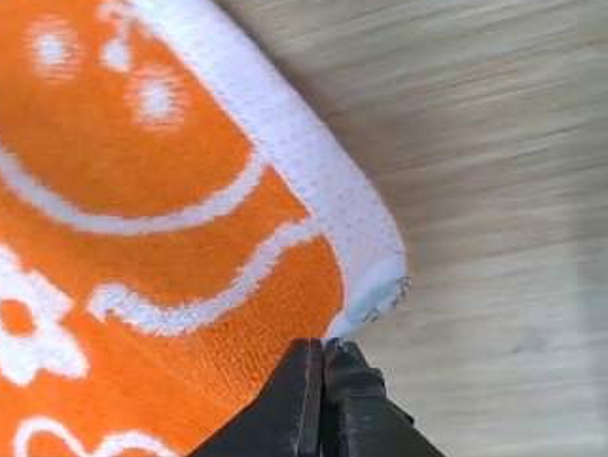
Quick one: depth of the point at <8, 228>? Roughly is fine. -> 0.22 metres
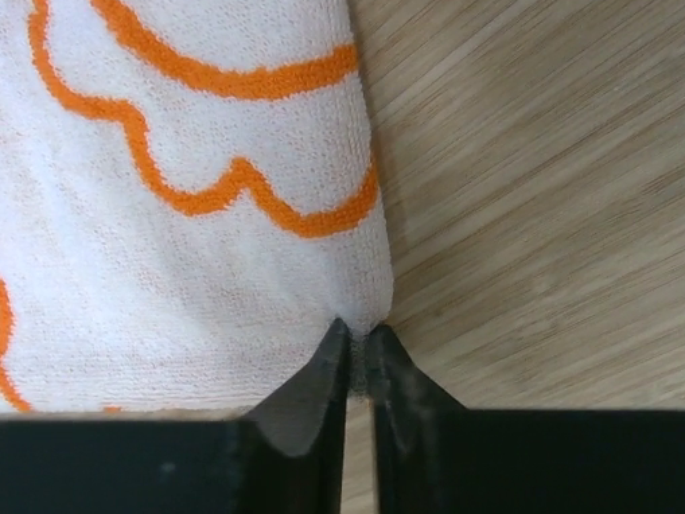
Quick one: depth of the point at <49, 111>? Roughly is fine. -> 0.16 metres
